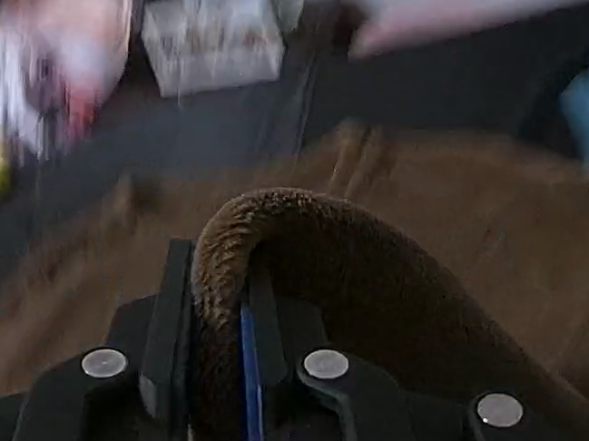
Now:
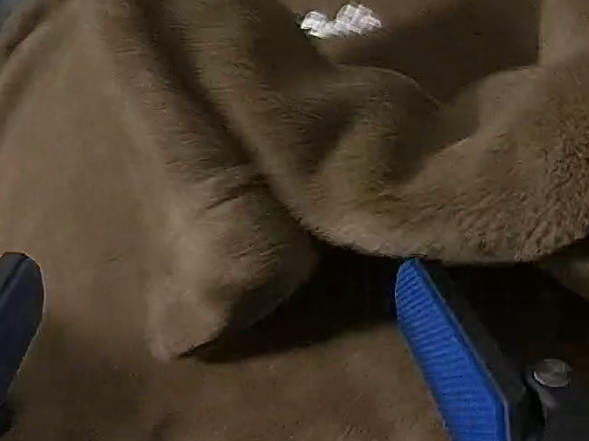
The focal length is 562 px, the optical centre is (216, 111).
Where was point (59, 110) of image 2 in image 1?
hidden
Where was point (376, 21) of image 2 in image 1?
hidden
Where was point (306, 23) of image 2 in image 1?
hidden
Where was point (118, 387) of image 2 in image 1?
out of view
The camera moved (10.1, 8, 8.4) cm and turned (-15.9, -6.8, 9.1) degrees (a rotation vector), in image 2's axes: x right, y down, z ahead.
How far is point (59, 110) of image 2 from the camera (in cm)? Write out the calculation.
In image 1: hidden, so can't triangulate
Depth by eye ~ 36.2 cm
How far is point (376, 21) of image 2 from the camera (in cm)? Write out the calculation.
In image 1: hidden, so can't triangulate
Depth by eye ~ 22.1 cm
